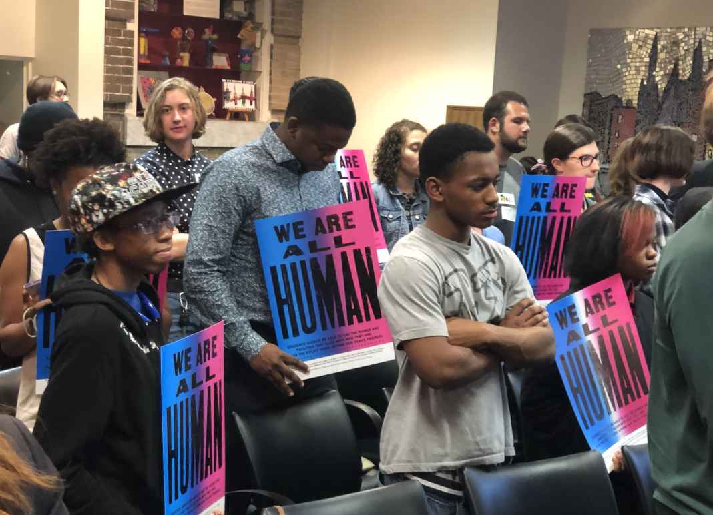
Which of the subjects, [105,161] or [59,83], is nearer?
[105,161]

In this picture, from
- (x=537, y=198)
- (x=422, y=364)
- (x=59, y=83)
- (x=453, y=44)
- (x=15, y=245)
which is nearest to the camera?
(x=422, y=364)

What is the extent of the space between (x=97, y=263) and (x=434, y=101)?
7166mm

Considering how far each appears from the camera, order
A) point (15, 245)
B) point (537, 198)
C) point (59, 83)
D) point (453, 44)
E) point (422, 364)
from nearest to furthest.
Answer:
point (422, 364) < point (15, 245) < point (537, 198) < point (59, 83) < point (453, 44)

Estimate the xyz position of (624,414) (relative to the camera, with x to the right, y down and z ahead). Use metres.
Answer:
(0.80, 0.47, 2.68)

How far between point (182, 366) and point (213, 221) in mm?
703

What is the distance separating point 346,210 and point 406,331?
618 millimetres

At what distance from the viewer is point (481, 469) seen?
2117 millimetres

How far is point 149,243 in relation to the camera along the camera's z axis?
193cm

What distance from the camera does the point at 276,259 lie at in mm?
2479

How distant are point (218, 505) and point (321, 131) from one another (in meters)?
1.06

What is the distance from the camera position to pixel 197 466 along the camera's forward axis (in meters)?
1.94

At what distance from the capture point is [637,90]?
27.8 feet

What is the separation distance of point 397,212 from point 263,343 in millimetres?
2017

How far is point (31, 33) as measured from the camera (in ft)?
28.4

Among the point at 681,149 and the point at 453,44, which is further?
the point at 453,44

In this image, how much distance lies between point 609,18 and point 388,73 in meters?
2.24

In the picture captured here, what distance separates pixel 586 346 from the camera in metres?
2.65

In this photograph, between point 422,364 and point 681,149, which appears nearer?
point 422,364

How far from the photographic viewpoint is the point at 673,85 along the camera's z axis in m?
8.23

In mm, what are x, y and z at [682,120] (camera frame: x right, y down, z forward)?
(2981, -1254, 8172)

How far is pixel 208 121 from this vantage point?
9148 millimetres

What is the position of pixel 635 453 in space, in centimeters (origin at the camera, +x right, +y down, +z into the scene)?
(77, 54, 248)
